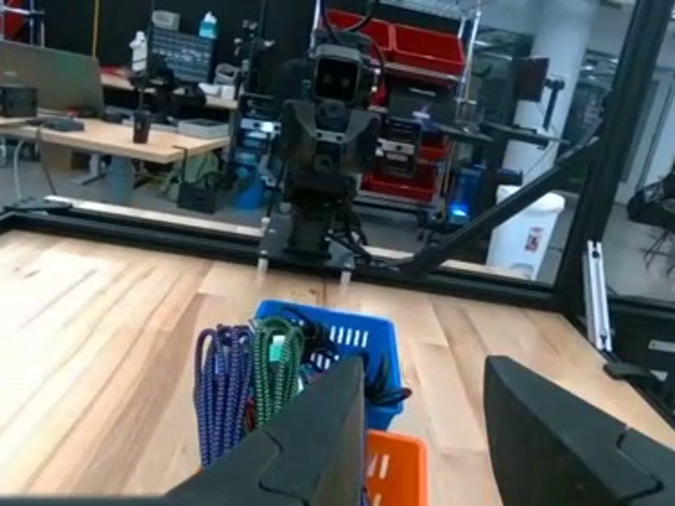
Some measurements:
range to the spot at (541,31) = 459 cm.
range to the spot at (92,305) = 57 cm.
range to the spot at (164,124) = 234 cm.
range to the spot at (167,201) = 226 cm.
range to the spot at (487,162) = 382 cm.
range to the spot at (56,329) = 51 cm.
